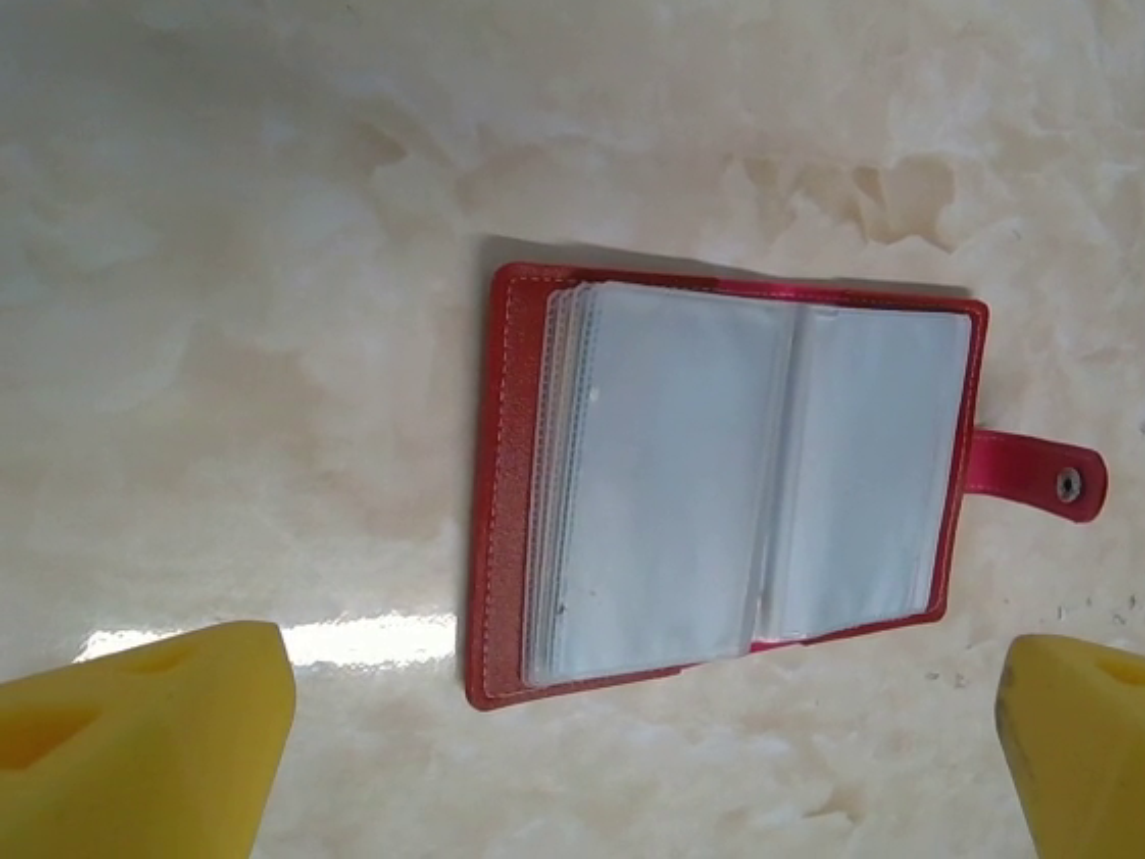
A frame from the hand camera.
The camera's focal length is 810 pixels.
Direction check: does moving the card holder @ (723, 466) to the red cover @ (1050, 476) mean going left or right in the image?
=> Right
Estimate the width of the card holder @ (723, 466): is it above 0.05m?
=> Yes
